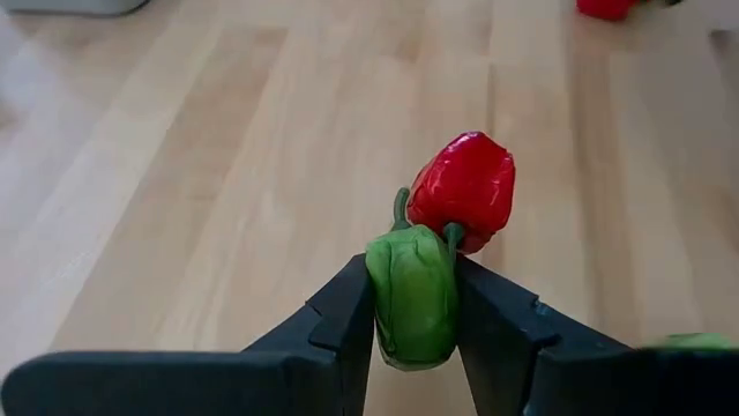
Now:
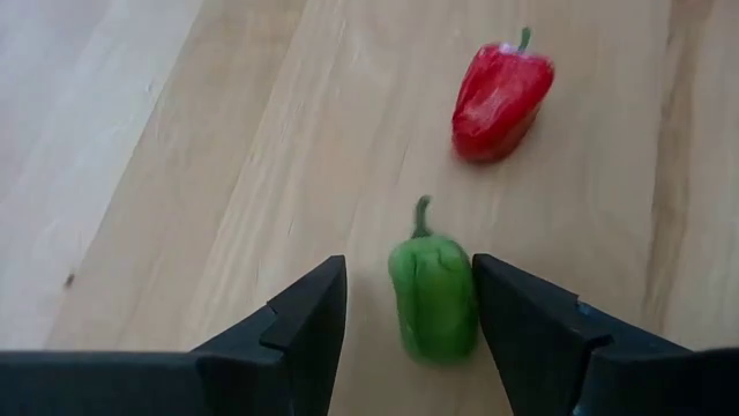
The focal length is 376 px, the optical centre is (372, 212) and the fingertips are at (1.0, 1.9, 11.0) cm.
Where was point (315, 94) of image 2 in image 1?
[233, 242]
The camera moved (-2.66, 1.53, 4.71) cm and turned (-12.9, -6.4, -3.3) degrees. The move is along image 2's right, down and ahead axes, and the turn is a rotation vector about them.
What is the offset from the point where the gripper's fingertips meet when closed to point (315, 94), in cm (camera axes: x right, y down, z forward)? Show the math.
Same point in image 1: (233, 242)
Lens distortion: small
Without the rotation = (233, 242) rotated by (12.9, 6.4, 3.3) degrees = (279, 151)
Shift in y = 151 - 94 = 57 px
Pixels from centre = 151 - 212 = -61 px
Depth = (focal length × move down - pixels from centre × move ahead) / shift = (376 × 1.53 - (-61) × 4.71) / 57 = (575.28 - (-287.31)) / 57 = 862.59 / 57 = 15.1 cm
Right of the camera = (x - centre x) × depth / focal length = (315 - 372) × 15.1 / 376 = -2.3 cm
Down from the camera = (y - centre y) × depth / focal length = (94 - 212) × 15.1 / 376 = -4.7 cm
From the fingertips = (right, down, depth) - fingertips = (-2.3, -4.7, 15.1) - (1.0, 1.9, 11.0) = (-3.3, -6.6, 4.1) cm
Between the fingers? no
